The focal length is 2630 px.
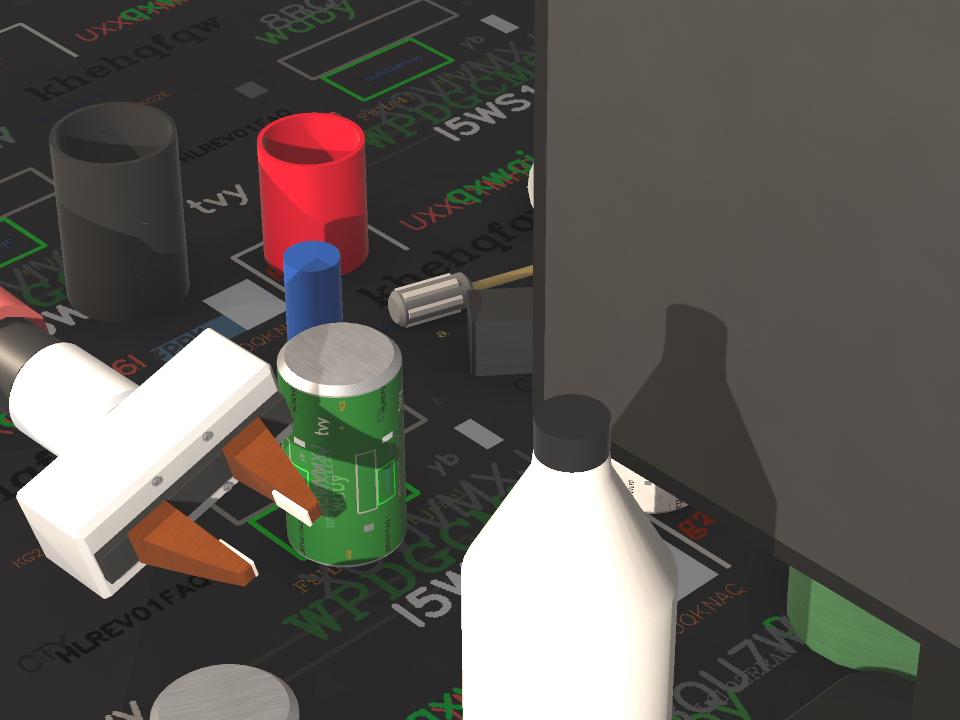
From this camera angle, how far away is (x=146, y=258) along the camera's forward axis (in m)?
1.603

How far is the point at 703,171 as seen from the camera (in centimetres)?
116.0

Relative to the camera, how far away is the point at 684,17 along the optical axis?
1.129m

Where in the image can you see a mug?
(120, 211)

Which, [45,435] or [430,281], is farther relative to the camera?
[430,281]

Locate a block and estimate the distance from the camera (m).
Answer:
(500, 331), 1.558 m

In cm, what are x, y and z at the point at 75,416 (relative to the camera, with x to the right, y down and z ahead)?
(-20.0, 2.8, 129.8)

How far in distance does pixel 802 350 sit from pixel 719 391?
0.214ft

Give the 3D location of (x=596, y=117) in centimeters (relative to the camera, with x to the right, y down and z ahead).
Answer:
(5.3, -11.1, 119.9)

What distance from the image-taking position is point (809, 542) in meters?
1.212

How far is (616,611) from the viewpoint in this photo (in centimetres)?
102.8

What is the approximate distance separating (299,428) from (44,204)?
431mm

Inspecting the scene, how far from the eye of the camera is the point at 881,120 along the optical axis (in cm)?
106.8

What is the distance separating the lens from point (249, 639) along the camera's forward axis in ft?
4.533

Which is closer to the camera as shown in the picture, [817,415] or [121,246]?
[817,415]

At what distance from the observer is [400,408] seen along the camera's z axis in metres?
1.393

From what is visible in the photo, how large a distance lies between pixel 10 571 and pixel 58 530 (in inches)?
7.41

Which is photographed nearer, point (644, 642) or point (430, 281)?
point (644, 642)

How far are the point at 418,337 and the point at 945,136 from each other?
0.611 meters
